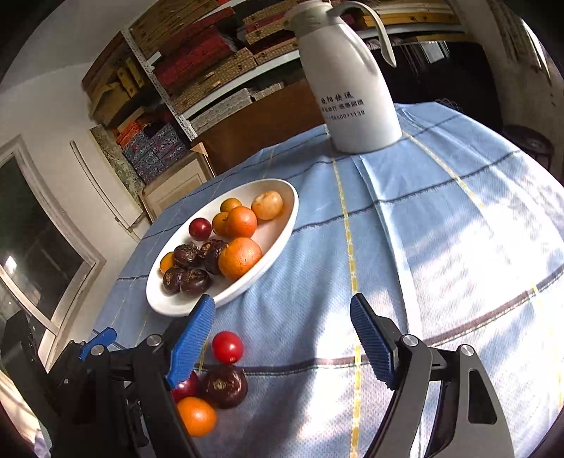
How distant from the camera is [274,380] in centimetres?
14.3

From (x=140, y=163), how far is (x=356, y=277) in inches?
67.05

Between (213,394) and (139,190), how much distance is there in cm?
169.6

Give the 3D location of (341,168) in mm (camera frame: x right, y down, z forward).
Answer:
(93, -115, 329)

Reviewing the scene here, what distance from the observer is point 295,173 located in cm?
39.4

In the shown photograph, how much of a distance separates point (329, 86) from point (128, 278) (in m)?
0.60

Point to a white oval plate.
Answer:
[282,225]

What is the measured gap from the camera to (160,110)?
4.020ft

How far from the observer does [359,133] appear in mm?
317

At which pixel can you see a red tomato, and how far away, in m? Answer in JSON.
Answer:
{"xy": [227, 347], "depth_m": 0.160}

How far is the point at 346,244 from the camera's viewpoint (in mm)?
212

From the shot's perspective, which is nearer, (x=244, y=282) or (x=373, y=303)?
(x=373, y=303)

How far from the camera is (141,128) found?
1155 millimetres

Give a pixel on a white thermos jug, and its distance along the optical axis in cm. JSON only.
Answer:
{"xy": [347, 81], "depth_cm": 25.9}

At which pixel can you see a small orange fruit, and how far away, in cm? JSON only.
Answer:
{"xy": [196, 415], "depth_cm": 11.4}

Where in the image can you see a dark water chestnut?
[224,385]

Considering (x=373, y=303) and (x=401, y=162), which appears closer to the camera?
(x=373, y=303)

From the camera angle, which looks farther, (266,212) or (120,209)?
(120,209)

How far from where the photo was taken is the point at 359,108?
0.928 ft

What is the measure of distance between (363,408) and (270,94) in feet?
3.96

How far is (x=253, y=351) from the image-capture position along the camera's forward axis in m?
0.17

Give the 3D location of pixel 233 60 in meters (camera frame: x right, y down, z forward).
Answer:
(-0.260, -0.927, 0.809)
